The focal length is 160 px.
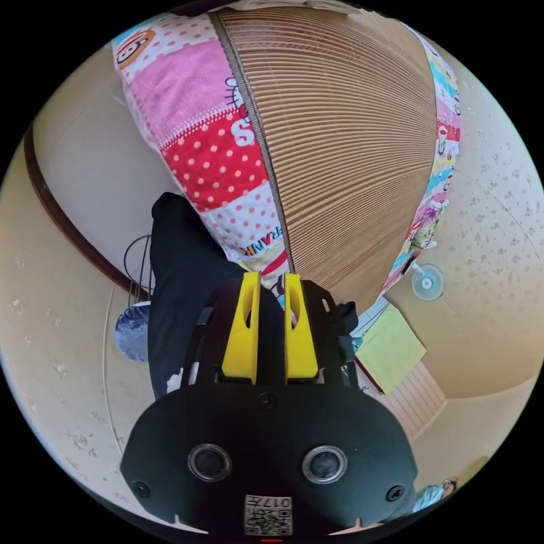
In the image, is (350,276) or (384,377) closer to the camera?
(350,276)

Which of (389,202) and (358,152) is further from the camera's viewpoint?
(389,202)

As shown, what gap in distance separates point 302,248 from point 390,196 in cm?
47.3

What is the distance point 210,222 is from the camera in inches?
11.35

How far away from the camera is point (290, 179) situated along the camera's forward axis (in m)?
0.281

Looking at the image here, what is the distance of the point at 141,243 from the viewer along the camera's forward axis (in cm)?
88.6

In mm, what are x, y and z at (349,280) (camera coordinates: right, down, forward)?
(412, 16, 810)

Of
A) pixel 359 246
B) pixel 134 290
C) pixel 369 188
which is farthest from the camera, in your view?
pixel 134 290

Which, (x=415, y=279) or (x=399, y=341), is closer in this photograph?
(x=415, y=279)

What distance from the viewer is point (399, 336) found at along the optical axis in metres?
2.077

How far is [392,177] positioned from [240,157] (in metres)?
0.571

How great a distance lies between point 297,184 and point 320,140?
0.360ft

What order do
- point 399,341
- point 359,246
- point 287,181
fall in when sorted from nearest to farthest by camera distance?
point 287,181 < point 359,246 < point 399,341

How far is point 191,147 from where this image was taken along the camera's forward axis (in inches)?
6.70

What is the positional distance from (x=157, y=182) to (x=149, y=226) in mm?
302

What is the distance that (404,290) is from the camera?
1.949 m

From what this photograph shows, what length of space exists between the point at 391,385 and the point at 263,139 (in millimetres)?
3163

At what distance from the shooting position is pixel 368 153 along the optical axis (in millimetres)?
310

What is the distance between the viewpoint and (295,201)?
0.323 metres

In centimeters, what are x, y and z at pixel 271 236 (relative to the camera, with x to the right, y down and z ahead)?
(-0.5, -9.2, 34.9)

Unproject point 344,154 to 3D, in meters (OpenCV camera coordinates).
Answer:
(0.168, -0.290, 0.289)

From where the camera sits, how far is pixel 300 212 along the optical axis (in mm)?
349

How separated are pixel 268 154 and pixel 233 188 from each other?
0.087m
